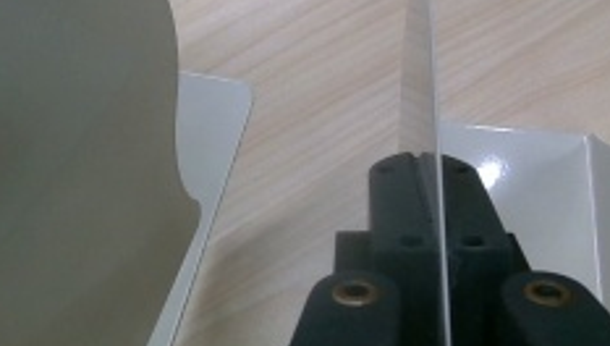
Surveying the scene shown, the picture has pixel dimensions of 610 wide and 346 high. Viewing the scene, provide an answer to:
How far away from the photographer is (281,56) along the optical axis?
275 mm

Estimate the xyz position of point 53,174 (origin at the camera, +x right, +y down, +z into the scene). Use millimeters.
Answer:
(-50, 0, 119)

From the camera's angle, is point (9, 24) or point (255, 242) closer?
point (9, 24)

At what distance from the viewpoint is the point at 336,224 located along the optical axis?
235 mm

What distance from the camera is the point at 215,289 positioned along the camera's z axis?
227 mm

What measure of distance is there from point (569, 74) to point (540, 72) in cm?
1.4

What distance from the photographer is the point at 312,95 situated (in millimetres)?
264

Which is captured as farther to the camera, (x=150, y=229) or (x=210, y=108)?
(x=210, y=108)

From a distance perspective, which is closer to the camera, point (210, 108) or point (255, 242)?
point (255, 242)

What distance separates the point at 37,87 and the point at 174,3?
20.5cm

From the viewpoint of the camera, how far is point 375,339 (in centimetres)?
6.5

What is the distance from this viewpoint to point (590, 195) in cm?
23.2

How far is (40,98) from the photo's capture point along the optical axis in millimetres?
103

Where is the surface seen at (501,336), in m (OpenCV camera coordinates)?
(0.025, 0.021, 0.070)

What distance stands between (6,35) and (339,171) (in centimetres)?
16.6

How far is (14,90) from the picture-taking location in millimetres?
97

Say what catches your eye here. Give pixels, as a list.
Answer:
- thin upright plate (417, 74)
